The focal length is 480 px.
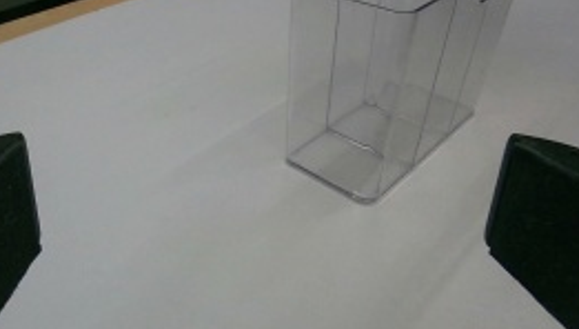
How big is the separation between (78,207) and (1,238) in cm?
18.5

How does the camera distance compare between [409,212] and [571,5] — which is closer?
[409,212]

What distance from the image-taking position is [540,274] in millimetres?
81

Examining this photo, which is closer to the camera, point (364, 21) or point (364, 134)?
point (364, 21)

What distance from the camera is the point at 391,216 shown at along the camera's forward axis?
0.254 m

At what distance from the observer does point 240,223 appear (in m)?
0.245

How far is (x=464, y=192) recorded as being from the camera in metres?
0.271

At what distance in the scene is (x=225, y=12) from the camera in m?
0.471

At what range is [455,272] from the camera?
0.743 ft

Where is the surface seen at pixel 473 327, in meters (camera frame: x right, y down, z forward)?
(0.074, 0.066, 0.204)

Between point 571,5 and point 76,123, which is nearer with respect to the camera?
point 76,123

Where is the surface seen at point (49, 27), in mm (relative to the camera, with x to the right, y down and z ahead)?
(-230, -131, 438)

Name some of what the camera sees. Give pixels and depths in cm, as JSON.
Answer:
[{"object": "bin", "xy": [398, 63], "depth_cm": 21.2}]

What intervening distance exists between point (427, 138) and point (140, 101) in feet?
0.635

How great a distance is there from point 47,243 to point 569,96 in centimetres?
34.5

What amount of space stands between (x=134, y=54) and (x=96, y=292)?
246 millimetres

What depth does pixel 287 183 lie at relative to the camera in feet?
0.892

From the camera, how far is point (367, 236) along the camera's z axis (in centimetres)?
24.1
